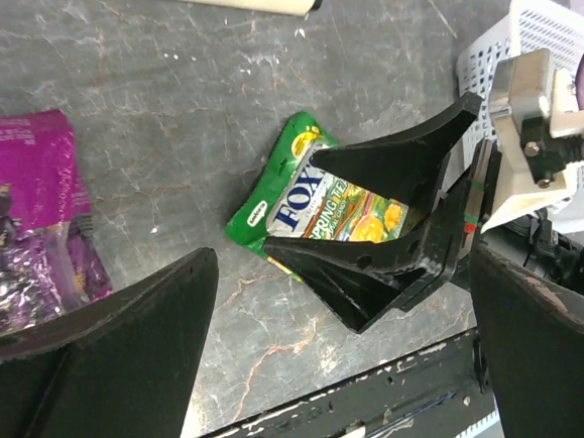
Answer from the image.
approach-axis distance from the fingertips to the purple bag seen at column 5, row 264: 3 centimetres
end effector to the green bag seen at column 306, row 204 axial: 15 centimetres
